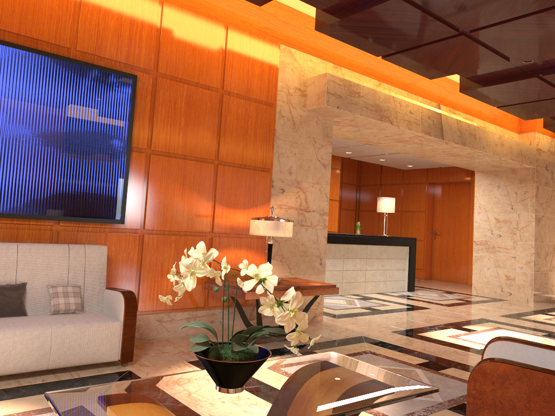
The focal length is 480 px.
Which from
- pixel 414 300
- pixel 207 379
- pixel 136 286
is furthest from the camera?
pixel 414 300

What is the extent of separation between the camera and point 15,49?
401 cm

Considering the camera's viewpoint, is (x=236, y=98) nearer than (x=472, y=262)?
Yes

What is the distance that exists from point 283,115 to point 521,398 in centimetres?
432

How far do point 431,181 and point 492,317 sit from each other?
625cm

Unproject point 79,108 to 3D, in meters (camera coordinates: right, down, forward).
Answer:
(-1.78, -0.73, 4.33)

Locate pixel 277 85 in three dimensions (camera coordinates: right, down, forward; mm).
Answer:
(3, -1284, 5957)

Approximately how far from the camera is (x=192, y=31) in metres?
5.15

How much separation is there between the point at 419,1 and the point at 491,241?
7559 millimetres

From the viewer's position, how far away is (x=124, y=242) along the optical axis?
4.62 meters

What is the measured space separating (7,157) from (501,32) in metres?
4.74

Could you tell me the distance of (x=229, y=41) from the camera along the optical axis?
5.45 metres

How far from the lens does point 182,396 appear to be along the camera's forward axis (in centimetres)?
192

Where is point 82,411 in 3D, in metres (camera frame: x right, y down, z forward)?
(-0.70, 0.80, 1.72)

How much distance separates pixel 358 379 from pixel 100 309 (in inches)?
104

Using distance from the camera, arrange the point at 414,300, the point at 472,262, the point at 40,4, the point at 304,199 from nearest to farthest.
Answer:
the point at 40,4 → the point at 304,199 → the point at 414,300 → the point at 472,262

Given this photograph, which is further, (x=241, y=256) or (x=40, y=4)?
(x=241, y=256)

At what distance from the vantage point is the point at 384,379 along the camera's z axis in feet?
7.57

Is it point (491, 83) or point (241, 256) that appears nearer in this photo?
point (241, 256)

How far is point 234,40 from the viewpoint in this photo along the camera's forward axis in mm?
5499

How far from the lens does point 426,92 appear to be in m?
8.01

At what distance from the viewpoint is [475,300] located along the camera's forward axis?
945cm

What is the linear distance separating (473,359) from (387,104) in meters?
3.53
